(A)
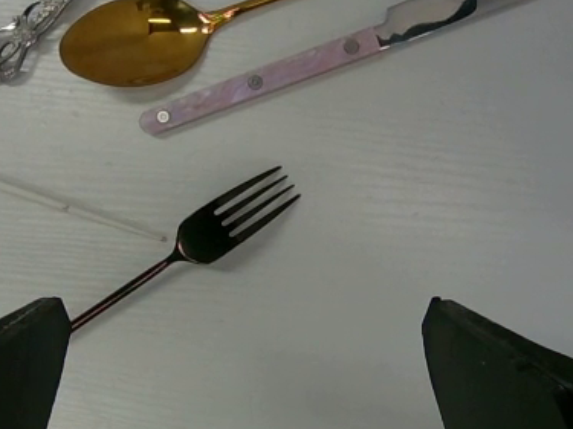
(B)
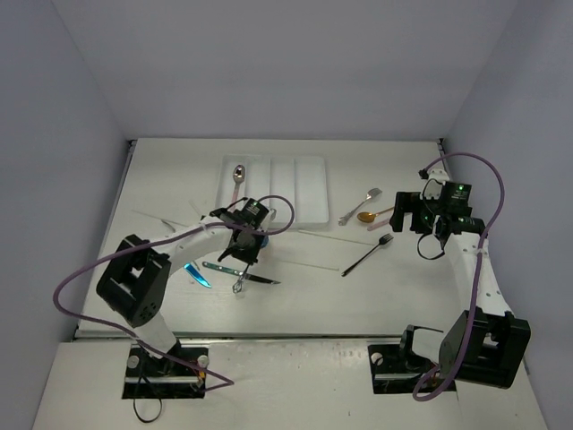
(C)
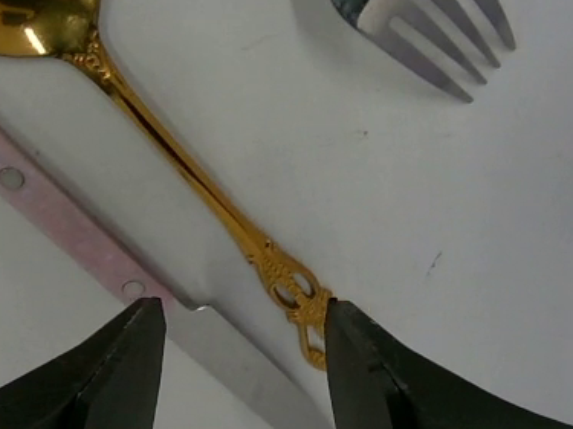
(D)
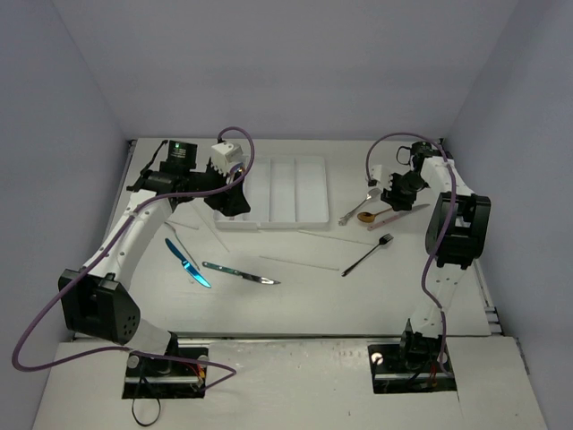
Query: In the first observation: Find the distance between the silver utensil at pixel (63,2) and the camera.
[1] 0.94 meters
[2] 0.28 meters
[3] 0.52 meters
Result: 2
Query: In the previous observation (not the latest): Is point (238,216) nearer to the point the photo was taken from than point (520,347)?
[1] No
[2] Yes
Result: 2
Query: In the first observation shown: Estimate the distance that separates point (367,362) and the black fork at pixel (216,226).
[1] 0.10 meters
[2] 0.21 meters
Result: 1
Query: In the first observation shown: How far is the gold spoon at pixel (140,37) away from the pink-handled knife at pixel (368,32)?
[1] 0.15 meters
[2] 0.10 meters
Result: 2
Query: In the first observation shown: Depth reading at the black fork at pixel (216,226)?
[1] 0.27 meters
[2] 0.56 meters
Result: 1
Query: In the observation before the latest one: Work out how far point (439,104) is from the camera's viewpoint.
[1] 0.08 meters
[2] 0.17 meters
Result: 2
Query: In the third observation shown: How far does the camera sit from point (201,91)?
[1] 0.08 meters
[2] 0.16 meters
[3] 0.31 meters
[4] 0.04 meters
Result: 2
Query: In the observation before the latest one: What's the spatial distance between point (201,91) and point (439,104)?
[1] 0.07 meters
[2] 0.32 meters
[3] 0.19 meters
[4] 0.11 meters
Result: 1
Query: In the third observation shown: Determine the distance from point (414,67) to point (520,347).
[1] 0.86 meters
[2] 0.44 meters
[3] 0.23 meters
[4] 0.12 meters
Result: 4
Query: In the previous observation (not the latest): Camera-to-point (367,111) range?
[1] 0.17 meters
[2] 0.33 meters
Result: 1
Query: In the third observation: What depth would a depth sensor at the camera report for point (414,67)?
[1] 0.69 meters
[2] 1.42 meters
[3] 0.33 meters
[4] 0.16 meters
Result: 4
